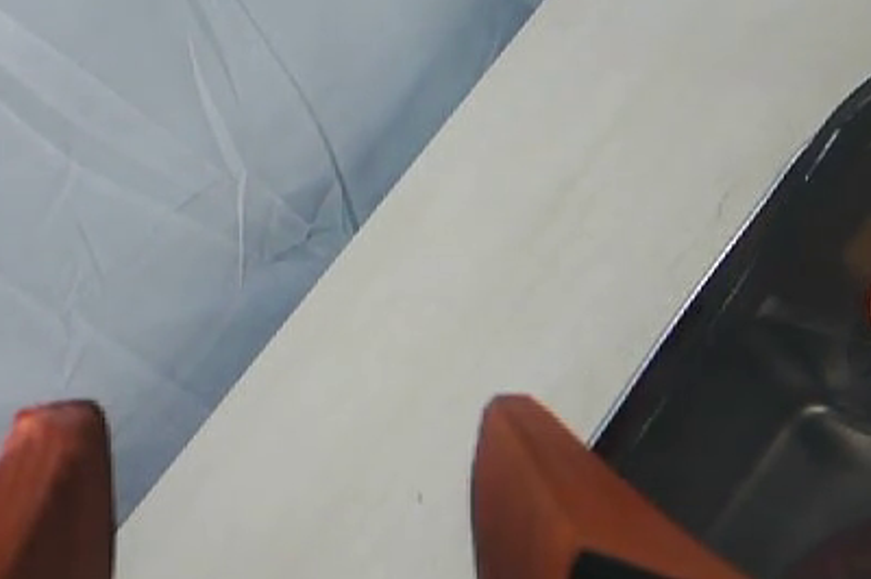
The axial distance from the jaws to the lid seen at column 808, row 375 is 0.244 m.
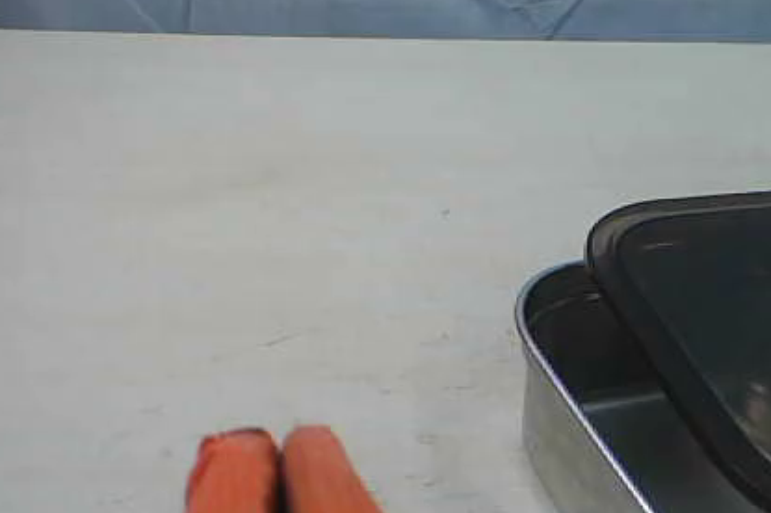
The axial distance from the jaws to the lunch box seen at column 643, row 502 is 0.110 m.
